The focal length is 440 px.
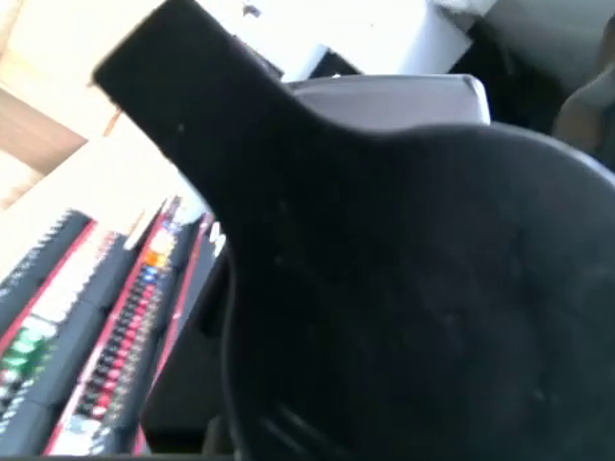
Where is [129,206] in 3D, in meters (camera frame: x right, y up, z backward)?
(-0.476, 0.064, -1.146)

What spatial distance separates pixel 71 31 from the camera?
915 millimetres

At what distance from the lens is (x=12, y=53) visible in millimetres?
922

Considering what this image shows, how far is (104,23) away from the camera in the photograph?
0.916 meters

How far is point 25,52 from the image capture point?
0.924 metres

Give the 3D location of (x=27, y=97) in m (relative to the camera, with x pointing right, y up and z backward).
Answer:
(-0.630, 0.298, -0.953)

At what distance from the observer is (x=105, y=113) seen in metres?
1.010

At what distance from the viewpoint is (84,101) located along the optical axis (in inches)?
38.98

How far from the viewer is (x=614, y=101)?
158 millimetres

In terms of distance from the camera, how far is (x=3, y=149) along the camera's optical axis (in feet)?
3.268

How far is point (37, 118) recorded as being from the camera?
3.203 ft
